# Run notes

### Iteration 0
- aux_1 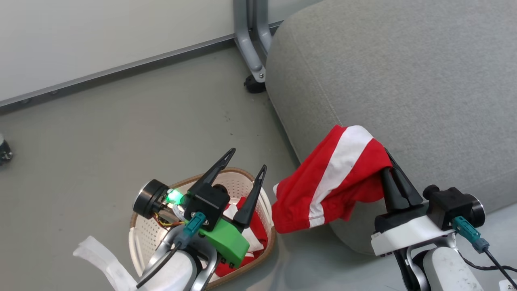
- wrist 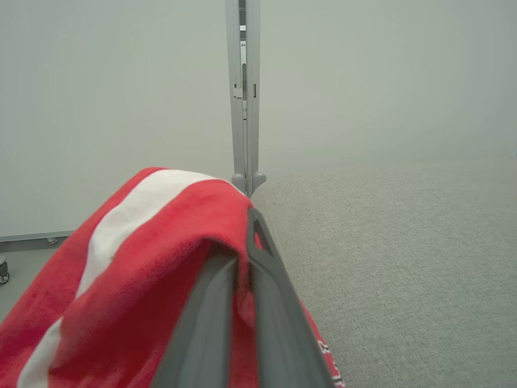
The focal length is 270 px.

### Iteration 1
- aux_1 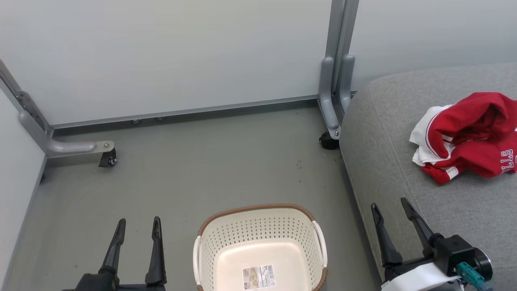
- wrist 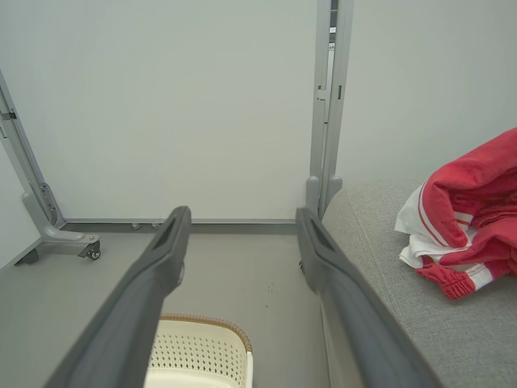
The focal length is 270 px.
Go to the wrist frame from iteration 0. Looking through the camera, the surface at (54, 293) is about 116 millimeters away.
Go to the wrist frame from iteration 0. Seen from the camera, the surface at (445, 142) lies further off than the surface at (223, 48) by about 234 millimeters.
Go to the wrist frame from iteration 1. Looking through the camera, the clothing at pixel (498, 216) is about 285 millimeters away.
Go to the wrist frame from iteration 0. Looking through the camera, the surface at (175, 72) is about 677 millimeters away.
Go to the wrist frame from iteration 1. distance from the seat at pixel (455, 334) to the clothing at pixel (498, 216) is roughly 127 millimeters
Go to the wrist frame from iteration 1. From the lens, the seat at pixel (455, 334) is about 256 millimeters away.
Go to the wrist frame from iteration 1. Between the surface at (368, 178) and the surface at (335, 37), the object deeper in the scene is the surface at (368, 178).
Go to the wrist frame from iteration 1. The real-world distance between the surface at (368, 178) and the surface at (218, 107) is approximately 502 millimeters.
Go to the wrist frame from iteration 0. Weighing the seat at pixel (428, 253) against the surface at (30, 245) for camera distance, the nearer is the seat at pixel (428, 253).
